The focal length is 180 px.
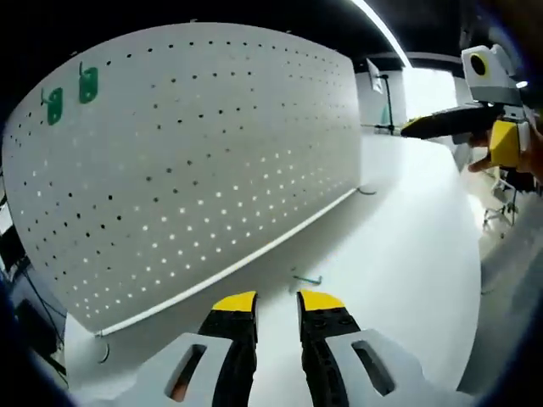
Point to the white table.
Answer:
(399, 254)

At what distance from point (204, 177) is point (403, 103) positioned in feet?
17.315

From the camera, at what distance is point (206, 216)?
8.62 inches

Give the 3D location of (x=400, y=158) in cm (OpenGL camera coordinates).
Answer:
(62.6, 24.6, -70.9)

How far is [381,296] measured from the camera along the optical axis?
18.2 centimetres

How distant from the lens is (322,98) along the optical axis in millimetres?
289

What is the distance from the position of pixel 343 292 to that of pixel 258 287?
116 millimetres

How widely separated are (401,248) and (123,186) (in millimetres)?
399

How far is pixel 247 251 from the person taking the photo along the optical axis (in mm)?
279

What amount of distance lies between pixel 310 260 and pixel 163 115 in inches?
10.98

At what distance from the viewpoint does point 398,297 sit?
0.560 feet

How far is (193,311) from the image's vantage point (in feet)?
0.660

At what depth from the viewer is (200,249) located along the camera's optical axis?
0.225 metres

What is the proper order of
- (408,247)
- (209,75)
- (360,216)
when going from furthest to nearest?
(360,216), (408,247), (209,75)

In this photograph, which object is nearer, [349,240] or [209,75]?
[209,75]

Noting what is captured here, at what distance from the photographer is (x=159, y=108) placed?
0.143 metres

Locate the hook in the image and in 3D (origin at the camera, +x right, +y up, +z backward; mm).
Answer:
(306, 277), at (45, -99, -239)

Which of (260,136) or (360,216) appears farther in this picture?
(360,216)

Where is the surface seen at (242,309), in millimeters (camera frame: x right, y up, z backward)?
(-17, -55, -84)
